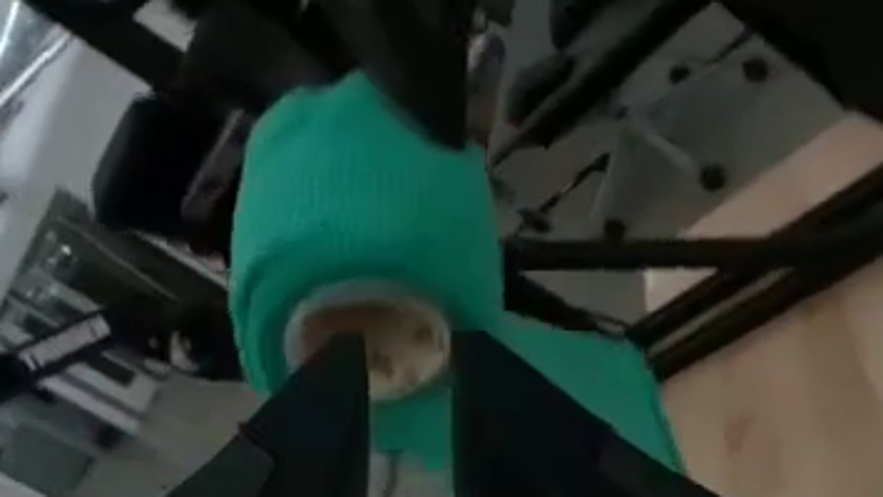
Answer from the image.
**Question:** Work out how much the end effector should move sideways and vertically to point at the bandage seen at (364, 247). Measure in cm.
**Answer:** 0.5 cm to the left and 0.4 cm up.

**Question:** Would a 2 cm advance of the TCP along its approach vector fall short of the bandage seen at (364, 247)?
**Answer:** Yep.

